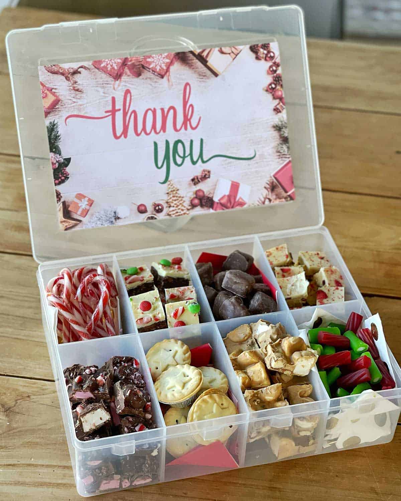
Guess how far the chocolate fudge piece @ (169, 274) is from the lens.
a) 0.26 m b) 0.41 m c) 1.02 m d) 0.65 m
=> c
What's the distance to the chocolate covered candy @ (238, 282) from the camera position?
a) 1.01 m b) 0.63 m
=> a
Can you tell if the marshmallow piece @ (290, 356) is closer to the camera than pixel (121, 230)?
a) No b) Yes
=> b
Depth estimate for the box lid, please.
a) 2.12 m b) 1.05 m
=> b
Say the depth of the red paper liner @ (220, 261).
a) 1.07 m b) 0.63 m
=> a
